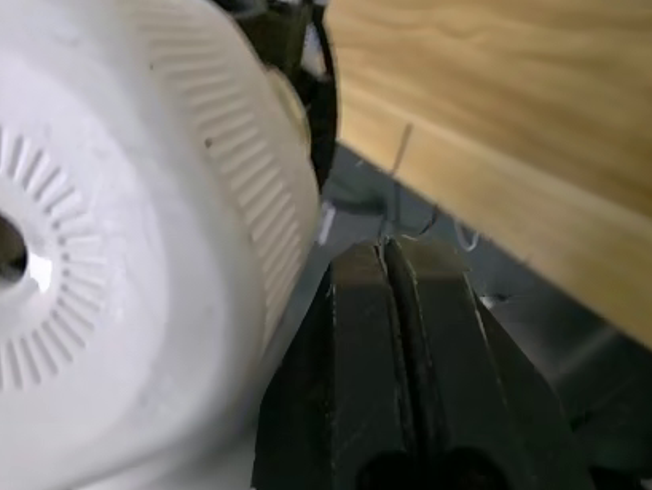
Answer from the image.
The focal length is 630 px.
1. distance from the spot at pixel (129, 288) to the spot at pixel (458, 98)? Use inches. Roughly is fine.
around 17 in
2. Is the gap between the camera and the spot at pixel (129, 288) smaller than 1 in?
no
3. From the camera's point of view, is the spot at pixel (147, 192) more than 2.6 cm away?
yes
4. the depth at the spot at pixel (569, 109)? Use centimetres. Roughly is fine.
around 35 cm
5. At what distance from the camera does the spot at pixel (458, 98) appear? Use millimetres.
around 457 mm
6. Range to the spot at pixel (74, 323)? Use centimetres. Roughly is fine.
around 6 cm
